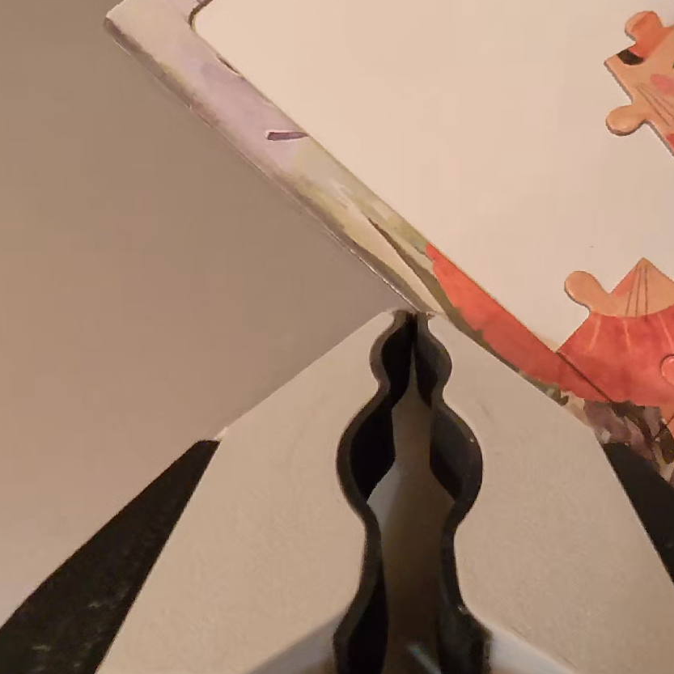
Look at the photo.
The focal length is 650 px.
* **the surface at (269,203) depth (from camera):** 16.4 cm.
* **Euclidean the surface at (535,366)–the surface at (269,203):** 7.5 cm.
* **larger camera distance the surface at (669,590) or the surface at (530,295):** The surface at (530,295).
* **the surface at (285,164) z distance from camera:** 16.7 cm.
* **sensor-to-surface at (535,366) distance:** 14.9 cm.
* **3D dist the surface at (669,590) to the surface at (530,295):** 9.5 cm.
